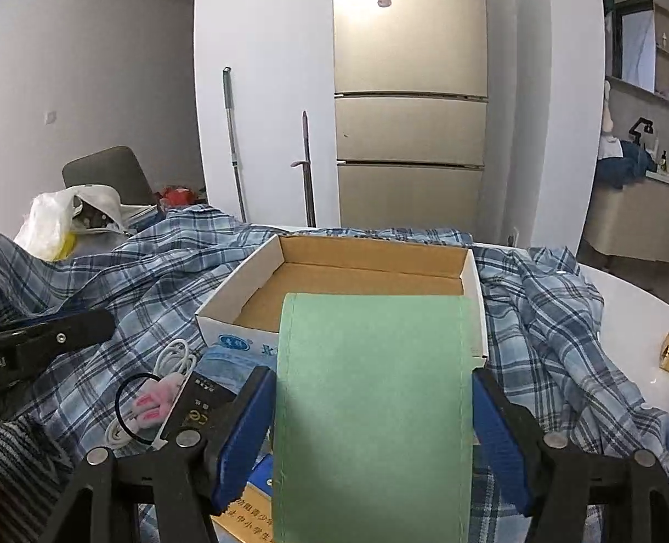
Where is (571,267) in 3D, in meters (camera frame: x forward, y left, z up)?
(0.373, -0.318, 0.009)

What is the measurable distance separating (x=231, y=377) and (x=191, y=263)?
0.789 ft

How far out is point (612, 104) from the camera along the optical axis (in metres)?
1.122

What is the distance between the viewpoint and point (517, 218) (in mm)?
1378

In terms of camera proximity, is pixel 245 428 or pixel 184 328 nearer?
pixel 245 428

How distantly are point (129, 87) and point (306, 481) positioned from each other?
3312 mm

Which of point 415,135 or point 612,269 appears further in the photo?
point 612,269

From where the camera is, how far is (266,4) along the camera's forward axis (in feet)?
4.299

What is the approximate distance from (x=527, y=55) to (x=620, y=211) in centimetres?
78.6

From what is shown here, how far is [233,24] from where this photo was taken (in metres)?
1.393

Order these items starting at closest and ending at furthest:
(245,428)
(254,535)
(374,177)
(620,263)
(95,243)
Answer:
(245,428), (254,535), (95,243), (374,177), (620,263)

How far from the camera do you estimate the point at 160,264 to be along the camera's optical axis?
40.5 cm

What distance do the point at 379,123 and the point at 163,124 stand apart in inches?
104.26

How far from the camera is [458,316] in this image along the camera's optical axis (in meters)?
0.115

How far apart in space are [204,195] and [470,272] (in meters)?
3.456

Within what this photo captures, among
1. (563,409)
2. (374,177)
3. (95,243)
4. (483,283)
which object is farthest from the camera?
(374,177)

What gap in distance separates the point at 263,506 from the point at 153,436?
11.4cm

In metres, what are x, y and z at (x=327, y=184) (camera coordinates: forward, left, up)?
(1.733, 0.043, 0.454)

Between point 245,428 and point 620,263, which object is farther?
point 620,263

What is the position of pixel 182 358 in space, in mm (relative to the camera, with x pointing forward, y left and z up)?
(263, 132, -72)

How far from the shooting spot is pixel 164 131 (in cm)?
279.3

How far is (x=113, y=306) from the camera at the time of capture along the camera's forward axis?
1.144 ft

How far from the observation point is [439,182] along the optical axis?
1119mm
